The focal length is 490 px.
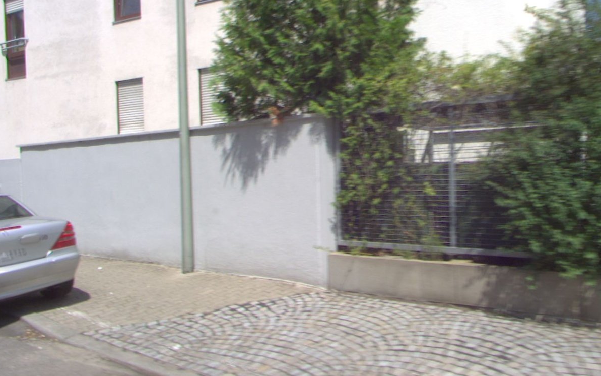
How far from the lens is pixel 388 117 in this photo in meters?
5.50

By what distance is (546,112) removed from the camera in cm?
422

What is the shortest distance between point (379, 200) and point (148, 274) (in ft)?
12.0

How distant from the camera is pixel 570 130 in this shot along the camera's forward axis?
3.89m

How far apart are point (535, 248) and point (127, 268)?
5969mm

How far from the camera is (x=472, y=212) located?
196 inches

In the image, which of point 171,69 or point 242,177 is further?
point 171,69

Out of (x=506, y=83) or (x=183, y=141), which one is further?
(x=183, y=141)

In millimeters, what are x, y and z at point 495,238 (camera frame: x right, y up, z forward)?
(2122, -526, 5159)

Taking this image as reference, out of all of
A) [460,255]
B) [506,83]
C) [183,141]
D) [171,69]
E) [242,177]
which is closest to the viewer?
[506,83]

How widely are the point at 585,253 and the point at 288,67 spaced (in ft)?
12.7

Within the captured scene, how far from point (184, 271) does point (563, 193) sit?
5187 millimetres

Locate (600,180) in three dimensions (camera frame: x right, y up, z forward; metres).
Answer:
(2.54, 0.06, 3.89)

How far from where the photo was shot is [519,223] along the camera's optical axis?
4347mm

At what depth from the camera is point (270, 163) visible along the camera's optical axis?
21.1 feet

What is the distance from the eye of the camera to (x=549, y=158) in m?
4.18

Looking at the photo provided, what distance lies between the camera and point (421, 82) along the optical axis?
205 inches

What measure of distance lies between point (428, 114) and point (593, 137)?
6.14ft

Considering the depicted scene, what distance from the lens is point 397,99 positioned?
5.32m

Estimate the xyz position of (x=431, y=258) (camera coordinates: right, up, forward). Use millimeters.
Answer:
(1420, -733, 5226)

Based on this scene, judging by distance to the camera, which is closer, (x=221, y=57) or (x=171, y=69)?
(x=221, y=57)

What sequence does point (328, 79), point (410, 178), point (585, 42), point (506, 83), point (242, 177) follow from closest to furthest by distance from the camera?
point (585, 42)
point (506, 83)
point (410, 178)
point (328, 79)
point (242, 177)

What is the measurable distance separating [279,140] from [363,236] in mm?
1576
